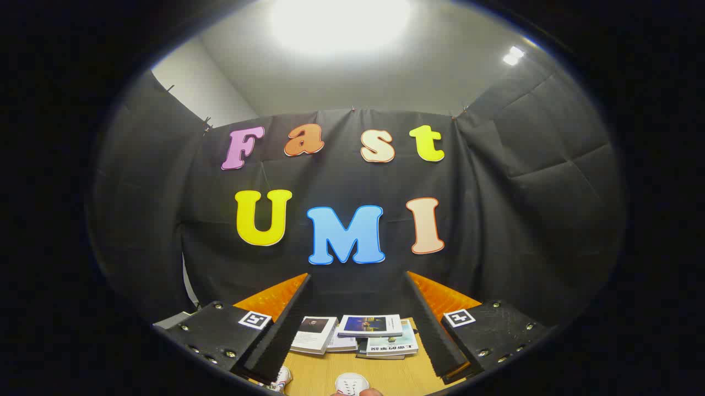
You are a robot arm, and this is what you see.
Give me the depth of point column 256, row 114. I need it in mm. Looks like 2609 mm.
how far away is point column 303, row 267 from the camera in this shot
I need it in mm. Approximately 776 mm.
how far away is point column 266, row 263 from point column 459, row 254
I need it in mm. That's roughly 972 mm.
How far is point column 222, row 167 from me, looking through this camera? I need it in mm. Roughly 921 mm.
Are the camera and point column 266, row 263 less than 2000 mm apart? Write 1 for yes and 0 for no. 1
